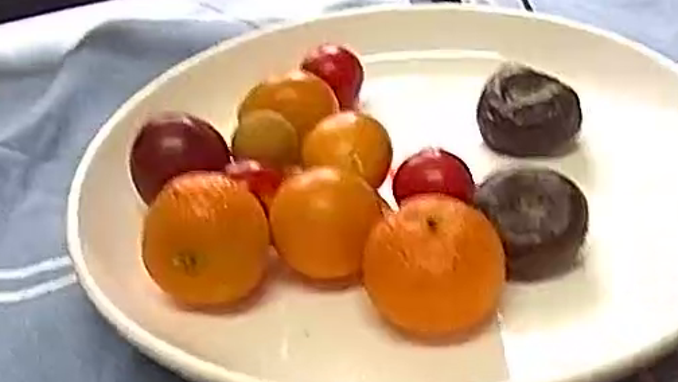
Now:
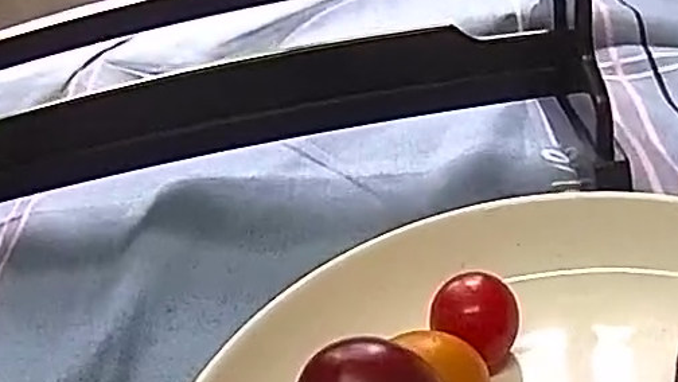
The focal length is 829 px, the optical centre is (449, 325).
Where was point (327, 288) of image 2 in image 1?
[221, 60]
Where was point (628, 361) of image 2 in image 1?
[446, 111]
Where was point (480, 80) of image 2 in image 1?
out of view
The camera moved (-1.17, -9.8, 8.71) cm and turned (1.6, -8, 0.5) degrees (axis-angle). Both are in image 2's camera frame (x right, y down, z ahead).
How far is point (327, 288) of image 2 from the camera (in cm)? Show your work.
Match in image 1: (221, 60)
Lens distortion: too large to triangulate
Depth ≈ 28.3 cm
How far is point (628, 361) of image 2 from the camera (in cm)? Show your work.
Match in image 1: (446, 111)
Lens distortion: small
With the camera's turn undone = (446, 111) rotated by (-1.6, 8, -0.5) degrees = (560, 133)
Disparity in y = 133 - 361 = -228 px
Pixels from centre = 133 - 325 = -192 px
Depth = (focal length × move down - pixels from centre × move ahead) / disparity = (829 × (-9.8) - (-192) × 8.71) / (-228) = (-8124.2 - (-1672.32)) / (-228) = -6451.88 / (-228) = 28.3 cm
